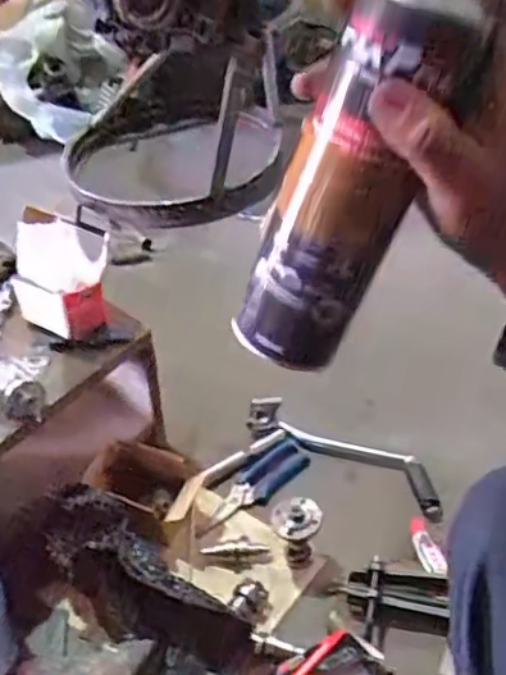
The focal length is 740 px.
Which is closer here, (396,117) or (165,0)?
(396,117)

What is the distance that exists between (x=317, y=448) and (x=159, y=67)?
0.997 m

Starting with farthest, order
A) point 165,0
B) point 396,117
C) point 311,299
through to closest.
point 165,0, point 311,299, point 396,117

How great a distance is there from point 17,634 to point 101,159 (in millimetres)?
1106

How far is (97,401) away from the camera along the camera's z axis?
3.141 feet

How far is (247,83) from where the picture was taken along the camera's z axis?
1477 millimetres

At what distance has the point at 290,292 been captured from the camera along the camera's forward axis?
1.274 feet

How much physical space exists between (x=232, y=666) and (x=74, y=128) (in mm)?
1257

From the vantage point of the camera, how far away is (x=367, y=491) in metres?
1.048

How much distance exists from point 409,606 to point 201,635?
22.6cm

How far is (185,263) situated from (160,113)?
0.495 metres

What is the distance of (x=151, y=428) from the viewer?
982 millimetres

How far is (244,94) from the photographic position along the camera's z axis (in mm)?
1511

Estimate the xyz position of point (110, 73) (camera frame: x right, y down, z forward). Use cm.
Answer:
(-32.6, -60.4, 172.6)

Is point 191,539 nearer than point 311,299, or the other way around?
point 311,299

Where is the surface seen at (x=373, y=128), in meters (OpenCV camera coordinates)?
(0.053, -0.093, 0.332)

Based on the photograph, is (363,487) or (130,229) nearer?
(363,487)

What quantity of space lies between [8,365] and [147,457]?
0.222 m

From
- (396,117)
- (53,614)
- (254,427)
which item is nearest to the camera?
(396,117)

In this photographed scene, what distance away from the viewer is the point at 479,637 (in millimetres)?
415

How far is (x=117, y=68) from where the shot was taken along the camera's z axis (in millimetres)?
1723

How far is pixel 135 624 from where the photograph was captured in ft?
2.533

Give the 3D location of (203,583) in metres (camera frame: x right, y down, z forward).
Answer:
(-0.059, 0.292, 0.868)
